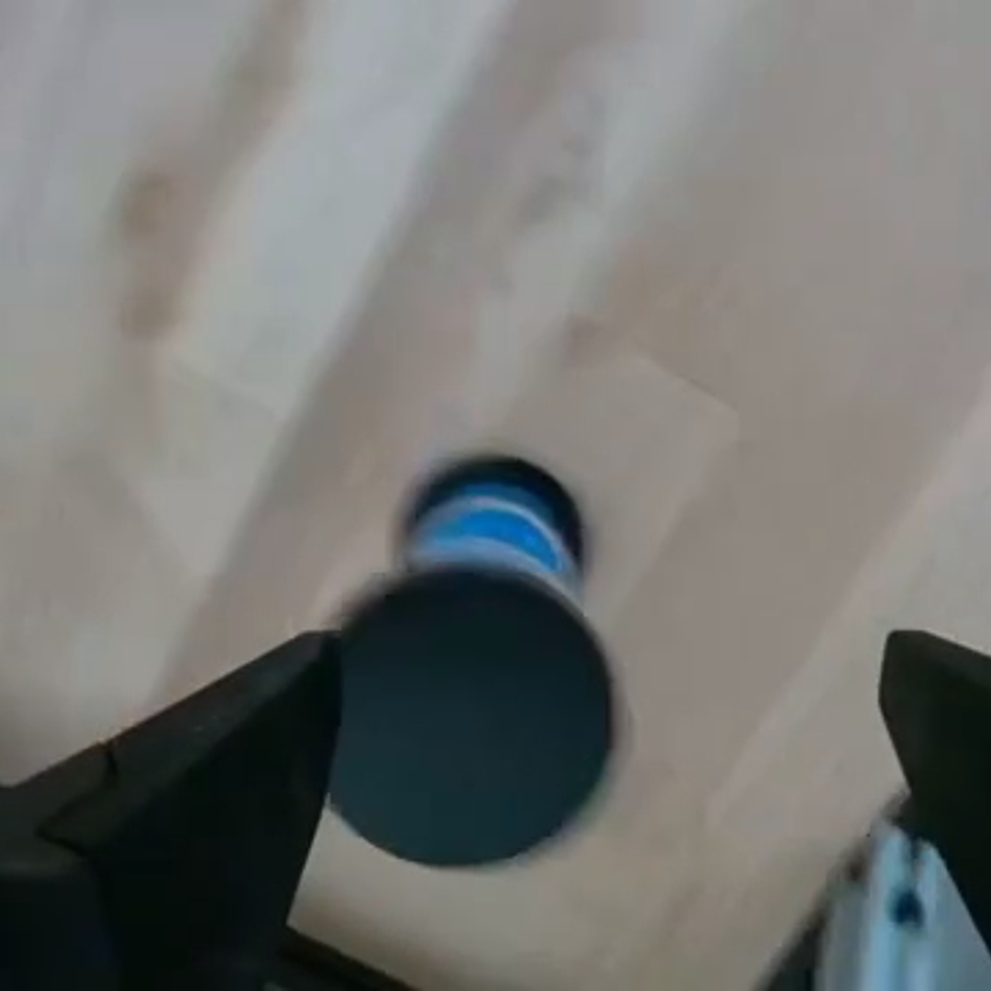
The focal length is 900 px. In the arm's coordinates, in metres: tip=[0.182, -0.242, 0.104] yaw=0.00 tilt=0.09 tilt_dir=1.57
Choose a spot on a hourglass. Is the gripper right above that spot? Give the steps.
Hourglass: at (474, 675)
Going straight down, the gripper lands at: (600, 628)
Error right in the image ≈ -0.017 m
Error up in the image ≈ -0.006 m
Image right, in the arm's axes = (cos(yaw), sin(yaw)) = (cos(0.00), sin(0.00)) = (1.000, 0.000)
Image up, in the arm's axes = (-sin(yaw), cos(yaw)) = (0.000, 1.000)
Move = error right * image right + error up * image up = -0.017 * (1.000, 0.000) + (-0.006) * (0.000, 1.000) = (-0.017, -0.006) m
New position = tip + move = (0.182, -0.242) + (-0.017, -0.006) = (0.165, -0.248) m
Length of the move = sqrt((-0.017)^2 + (-0.006)^2) = 0.018 m
Lined up (within 0.02 m)? 0.018 < 0.02, so yes
